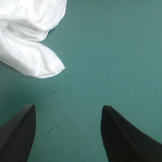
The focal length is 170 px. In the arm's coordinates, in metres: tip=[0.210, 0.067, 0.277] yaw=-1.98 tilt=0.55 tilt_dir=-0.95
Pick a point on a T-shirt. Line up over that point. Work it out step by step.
T-shirt: at (37, 60)
Going straight down, the gripper lands at: (35, 100)
Gap right in the picture ≈ 0.001 m
Gap up in the picture ≈ 0.073 m
Picture right, in the arm's axes = (cos(yaw), sin(yaw)) = (cos(-1.98), sin(-1.98)) = (-0.398, -0.917)
Picture up, in the arm's axes = (-sin(yaw), cos(yaw)) = (0.917, -0.398)
Move = gap right × picture right + gap up × picture up = 0.001 × (-0.398, -0.917) + 0.073 × (0.917, -0.398) = (0.067, -0.030) m
Target = tip + move = (0.210, 0.067) + (0.067, -0.030) = (0.277, 0.037) m
Length of the move = √(0.067² + (-0.030)²) = 0.073 m
Already lined up (within 0.02 m)? 0.073 ≥ 0.02, so no
